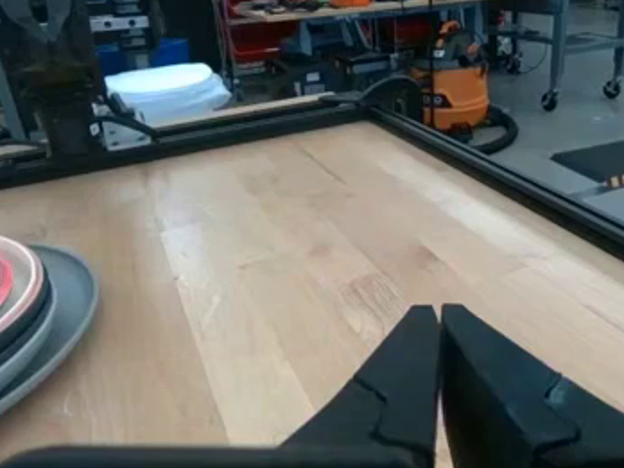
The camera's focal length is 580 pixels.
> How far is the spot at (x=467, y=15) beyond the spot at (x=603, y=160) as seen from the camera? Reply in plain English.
Along the viewing axis, the spot at (x=467, y=15) lies beyond the spot at (x=603, y=160) by 0.69 meters.
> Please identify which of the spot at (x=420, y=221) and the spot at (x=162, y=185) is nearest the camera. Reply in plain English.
Comparing the spot at (x=420, y=221) with the spot at (x=162, y=185), the nearer to the camera is the spot at (x=420, y=221).
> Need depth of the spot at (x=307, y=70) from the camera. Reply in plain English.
Relative to the camera, the spot at (x=307, y=70) sits at a depth of 3.05 meters.
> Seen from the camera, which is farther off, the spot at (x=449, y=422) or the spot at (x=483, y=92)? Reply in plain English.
Depth comparison of the spot at (x=449, y=422) and the spot at (x=483, y=92): the farther is the spot at (x=483, y=92).
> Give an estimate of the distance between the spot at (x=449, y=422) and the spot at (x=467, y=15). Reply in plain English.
The Euclidean distance from the spot at (x=449, y=422) to the spot at (x=467, y=15) measures 3.84 meters.
